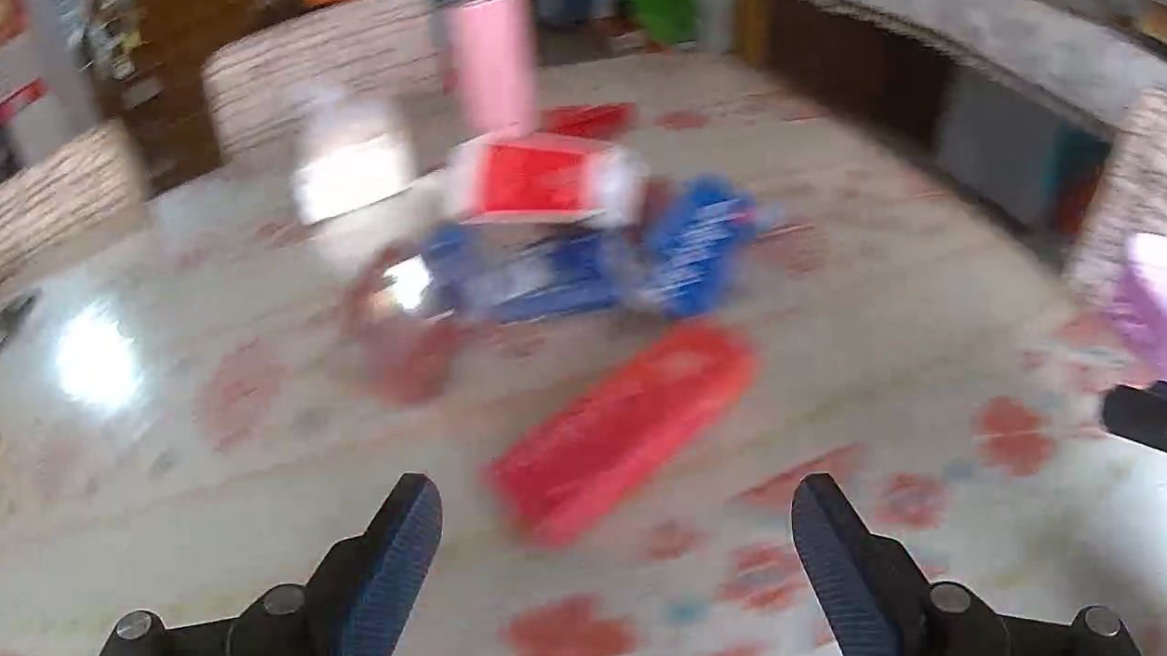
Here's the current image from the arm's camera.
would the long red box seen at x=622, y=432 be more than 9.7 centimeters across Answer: No.
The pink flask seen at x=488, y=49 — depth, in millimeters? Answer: About 456 millimeters.
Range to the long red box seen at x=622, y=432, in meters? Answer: About 0.247 meters.
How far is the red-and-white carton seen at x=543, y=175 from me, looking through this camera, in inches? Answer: About 12.3 inches.
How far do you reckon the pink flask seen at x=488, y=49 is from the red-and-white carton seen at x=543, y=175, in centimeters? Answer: About 22.9 centimeters.
